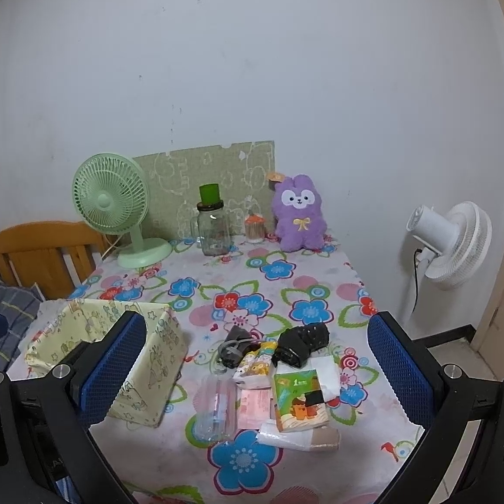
Q: Which way should the gripper drift, right or left, to steer clear of the white floor fan?
A: Left.
Q: If the photo were cut vertically halfway between the white floor fan and the yellow pack @ (254, 365), would the yellow pack @ (254, 365) be on the right or left piece?
A: Left.
Q: Rebuilding this photo as paper cutout layers, should the yellow pack @ (254, 365) be placed behind the purple plush rabbit?
A: No.
Q: If someone said the purple plush rabbit is farther from the camera than the pink packet @ (254, 407), would they be right or wrong?
A: Right.
